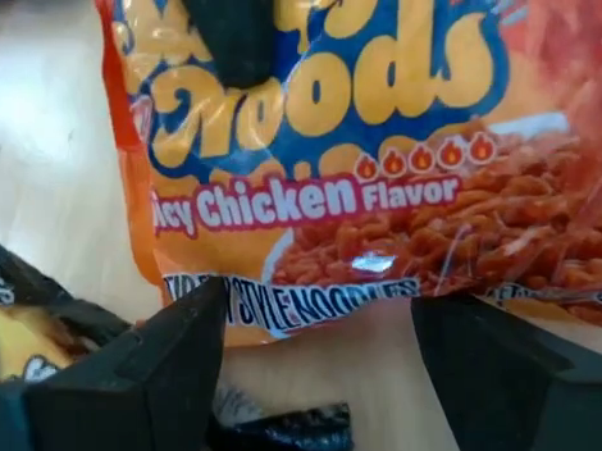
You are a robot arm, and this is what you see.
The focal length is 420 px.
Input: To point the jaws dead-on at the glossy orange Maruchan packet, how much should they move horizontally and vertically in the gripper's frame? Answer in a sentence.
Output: Translate 20 mm to the right and 42 mm up.
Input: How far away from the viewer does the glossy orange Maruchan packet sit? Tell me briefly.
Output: Roughly 74 mm from the viewpoint.
